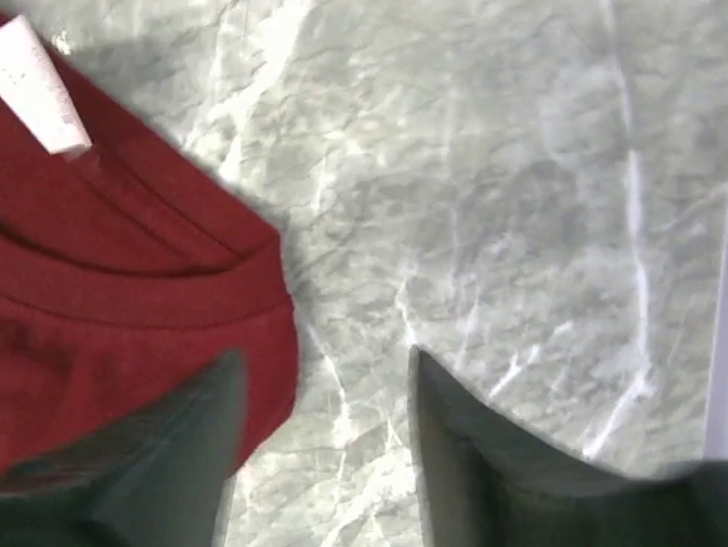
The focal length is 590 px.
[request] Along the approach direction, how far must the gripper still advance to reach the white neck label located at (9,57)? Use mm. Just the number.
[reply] 62
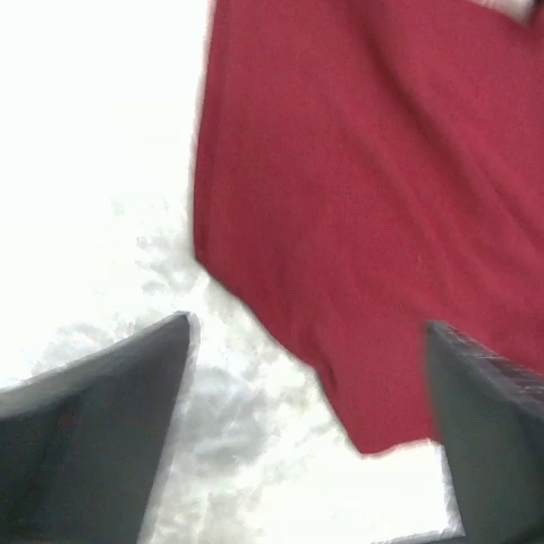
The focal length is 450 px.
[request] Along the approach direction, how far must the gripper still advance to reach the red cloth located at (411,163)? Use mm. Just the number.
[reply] 240
